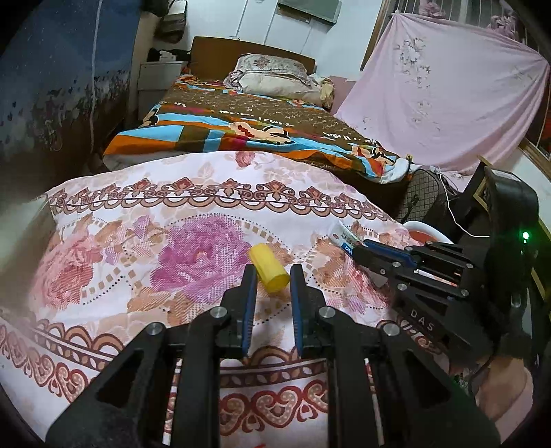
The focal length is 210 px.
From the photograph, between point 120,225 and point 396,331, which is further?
point 120,225

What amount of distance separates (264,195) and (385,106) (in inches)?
60.87

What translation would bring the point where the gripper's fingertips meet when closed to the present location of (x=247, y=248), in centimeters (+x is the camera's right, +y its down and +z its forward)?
(-2.0, -1.2, 3.9)

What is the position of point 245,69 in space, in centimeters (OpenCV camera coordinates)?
(-24.6, -140.9, 161.2)

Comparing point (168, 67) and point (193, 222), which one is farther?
point (168, 67)

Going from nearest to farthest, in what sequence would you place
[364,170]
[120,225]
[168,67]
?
1. [120,225]
2. [364,170]
3. [168,67]

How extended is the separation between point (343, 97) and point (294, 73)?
1.695 feet

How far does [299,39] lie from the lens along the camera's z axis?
5.921 feet

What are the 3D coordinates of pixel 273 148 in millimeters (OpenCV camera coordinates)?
(6, -214, 613)

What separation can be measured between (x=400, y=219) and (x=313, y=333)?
973 millimetres

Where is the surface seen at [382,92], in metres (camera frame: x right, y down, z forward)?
(0.838, -0.961, 1.230)

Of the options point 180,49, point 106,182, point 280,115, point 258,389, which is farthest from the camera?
point 180,49

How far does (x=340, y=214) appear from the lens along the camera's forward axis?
227 mm

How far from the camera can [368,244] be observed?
180mm

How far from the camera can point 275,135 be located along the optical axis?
797 mm

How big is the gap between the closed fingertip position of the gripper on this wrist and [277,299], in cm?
2.3

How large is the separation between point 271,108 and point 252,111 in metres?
0.259

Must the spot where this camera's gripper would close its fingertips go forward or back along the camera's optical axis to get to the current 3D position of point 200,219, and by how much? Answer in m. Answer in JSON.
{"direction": "forward", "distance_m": 0.043}

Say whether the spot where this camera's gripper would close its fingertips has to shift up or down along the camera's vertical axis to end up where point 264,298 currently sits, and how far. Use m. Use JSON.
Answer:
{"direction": "down", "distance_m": 0.019}

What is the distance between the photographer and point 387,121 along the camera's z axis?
1.234 m

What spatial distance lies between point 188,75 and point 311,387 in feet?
7.238

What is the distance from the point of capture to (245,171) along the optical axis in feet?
0.757

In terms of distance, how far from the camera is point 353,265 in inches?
7.22

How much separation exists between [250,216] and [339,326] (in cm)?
13.7

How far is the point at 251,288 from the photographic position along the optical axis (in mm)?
92

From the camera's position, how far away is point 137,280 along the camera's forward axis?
0.401 ft

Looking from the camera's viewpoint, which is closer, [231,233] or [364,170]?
[231,233]
